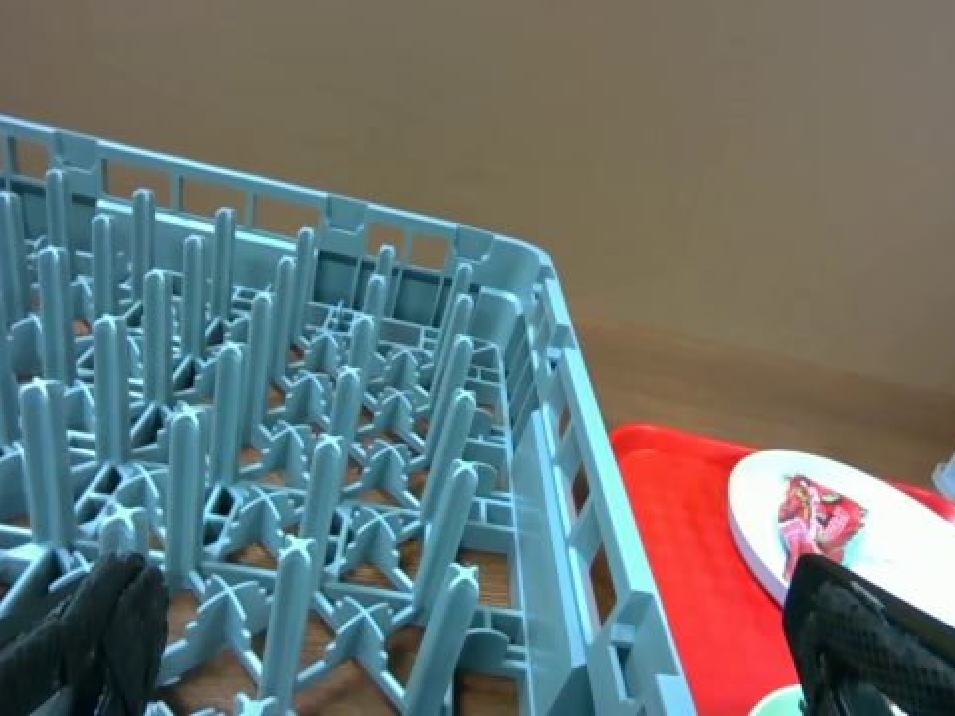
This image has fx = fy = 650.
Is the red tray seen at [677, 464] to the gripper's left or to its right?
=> Right
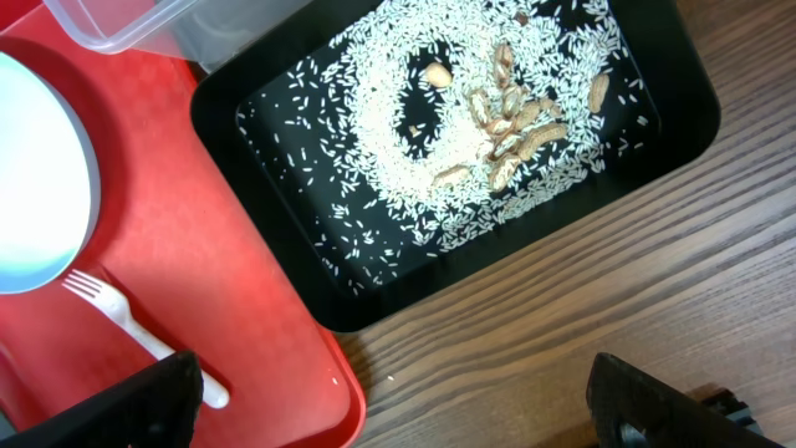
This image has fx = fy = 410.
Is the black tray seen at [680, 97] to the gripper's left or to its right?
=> Right
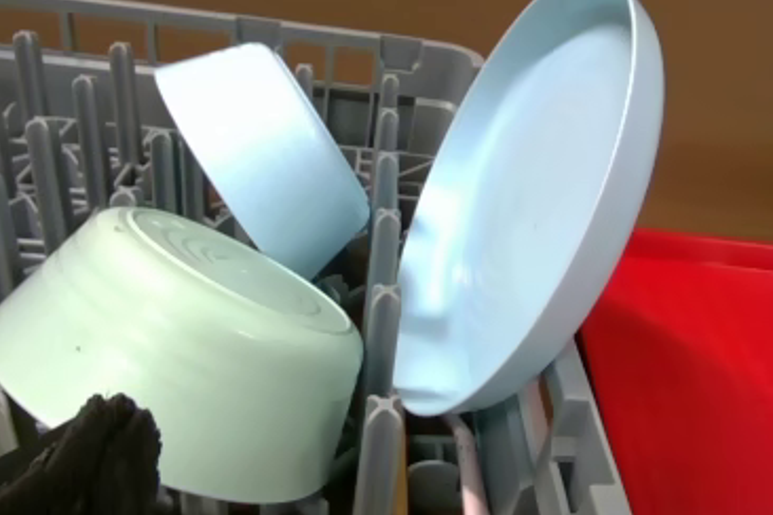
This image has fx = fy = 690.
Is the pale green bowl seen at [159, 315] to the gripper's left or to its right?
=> Left
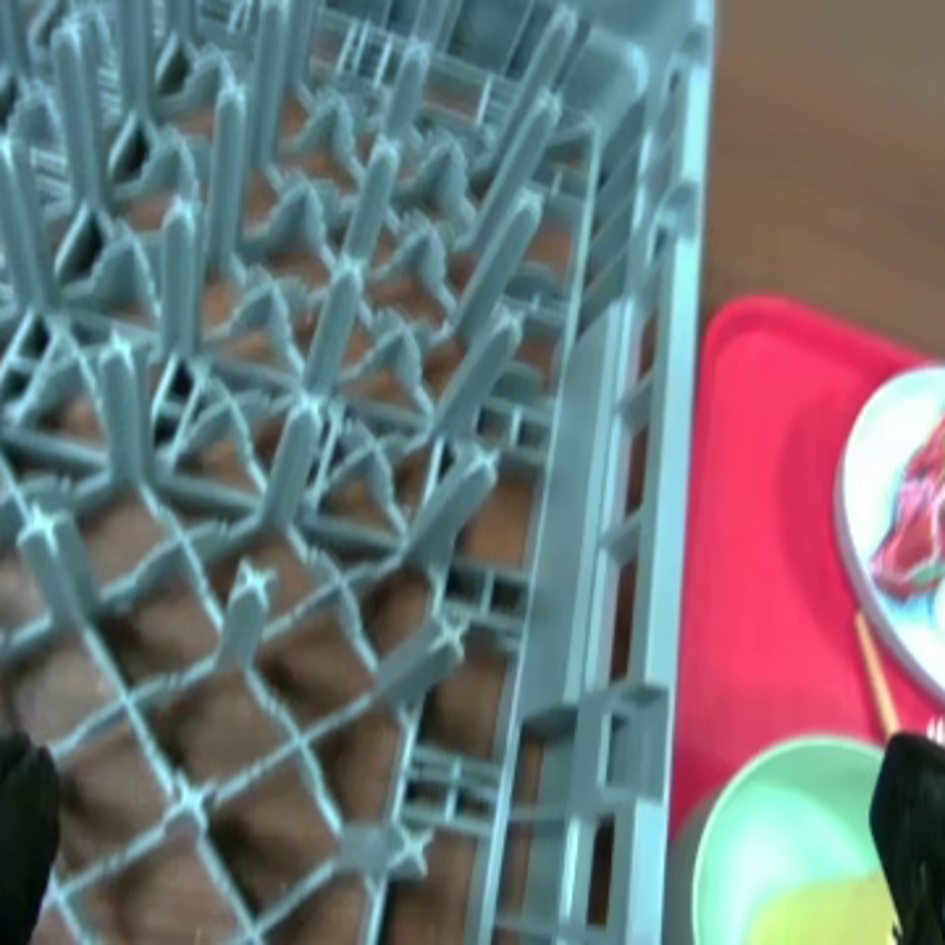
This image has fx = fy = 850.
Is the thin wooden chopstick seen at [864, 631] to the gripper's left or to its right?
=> Right
